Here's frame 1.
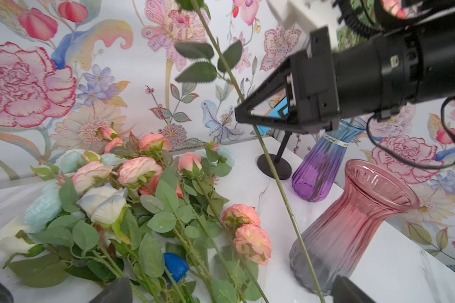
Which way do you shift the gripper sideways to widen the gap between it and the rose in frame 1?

right

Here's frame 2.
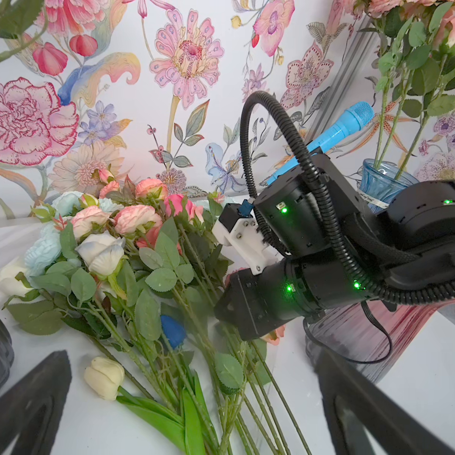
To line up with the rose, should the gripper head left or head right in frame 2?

left

